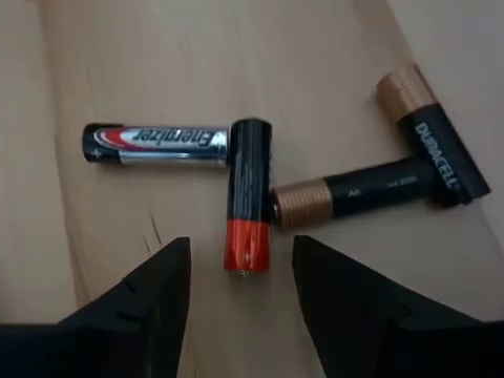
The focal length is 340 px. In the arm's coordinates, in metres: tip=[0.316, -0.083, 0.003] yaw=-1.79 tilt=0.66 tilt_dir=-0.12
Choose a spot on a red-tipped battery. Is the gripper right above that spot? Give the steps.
Red-tipped battery: pixel (248, 196)
Where the gripper would land: (243, 251)
Error right in the picture: about 0.002 m
Error up in the picture: about 0.016 m
Picture right, in the arm's axes = (cos(yaw), sin(yaw)) = (cos(-1.79), sin(-1.79)) = (-0.217, -0.976)
Picture up, in the arm's axes = (-sin(yaw), cos(yaw)) = (0.976, -0.217)
Move = error right * picture right + error up * picture up = 0.002 * (-0.217, -0.976) + 0.016 * (0.976, -0.217) = (0.015, -0.005) m
Target = tip + move = (0.316, -0.083) + (0.015, -0.005) = (0.331, -0.088) m
Distance to move = sqrt(0.015^2 + (-0.005)^2) = 0.016 m
Lined up (within 0.02 m)? 0.016 < 0.02, so yes
